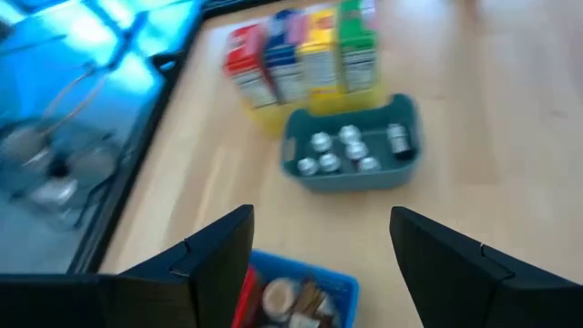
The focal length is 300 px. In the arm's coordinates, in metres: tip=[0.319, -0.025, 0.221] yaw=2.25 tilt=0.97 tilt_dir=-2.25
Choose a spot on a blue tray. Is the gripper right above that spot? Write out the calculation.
Blue tray: at (276, 267)
Going straight down, the gripper lands at: (373, 308)
Offset right in the picture: about -0.087 m
Offset up in the picture: about 0.037 m
Picture right, in the arm's axes = (cos(yaw), sin(yaw)) = (cos(2.25), sin(2.25)) = (-0.628, 0.778)
Picture up, in the arm's axes = (-sin(yaw), cos(yaw)) = (-0.778, -0.628)
Move = offset right * picture right + offset up * picture up = -0.087 * (-0.628, 0.778) + 0.037 * (-0.778, -0.628) = (0.026, -0.091) m
Goal = tip + move = (0.319, -0.025) + (0.026, -0.091) = (0.345, -0.116) m
Distance to move = sqrt(0.026^2 + (-0.091)^2) = 0.095 m
Lined up (within 0.02 m)? 0.095 >= 0.02, so no
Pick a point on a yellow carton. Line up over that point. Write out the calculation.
Yellow carton: at (316, 49)
Going straight down, the gripper lands at: (373, 308)
Offset right in the picture: about -0.013 m
Offset up in the picture: about 0.238 m
Picture right, in the arm's axes = (cos(yaw), sin(yaw)) = (cos(2.25), sin(2.25)) = (-0.628, 0.778)
Picture up, in the arm's axes = (-sin(yaw), cos(yaw)) = (-0.778, -0.628)
Move = offset right * picture right + offset up * picture up = -0.013 * (-0.628, 0.778) + 0.238 * (-0.778, -0.628) = (-0.177, -0.160) m
Goal = tip + move = (0.319, -0.025) + (-0.177, -0.160) = (0.142, -0.185) m
Distance to move = sqrt((-0.177)^2 + (-0.160)^2) = 0.239 m
Lined up before the move (within 0.02 m)? 0.239 >= 0.02, so no
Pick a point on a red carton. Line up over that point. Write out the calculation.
Red carton: at (243, 64)
Going straight down, the gripper lands at: (373, 308)
Offset right in the picture: about -0.104 m
Offset up in the picture: about 0.255 m
Picture right, in the arm's axes = (cos(yaw), sin(yaw)) = (cos(2.25), sin(2.25)) = (-0.628, 0.778)
Picture up, in the arm's axes = (-sin(yaw), cos(yaw)) = (-0.778, -0.628)
Move = offset right * picture right + offset up * picture up = -0.104 * (-0.628, 0.778) + 0.255 * (-0.778, -0.628) = (-0.133, -0.241) m
Goal = tip + move = (0.319, -0.025) + (-0.133, -0.241) = (0.186, -0.266) m
Distance to move = sqrt((-0.133)^2 + (-0.241)^2) = 0.275 m
Lined up before the move (within 0.02 m)? 0.275 >= 0.02, so no
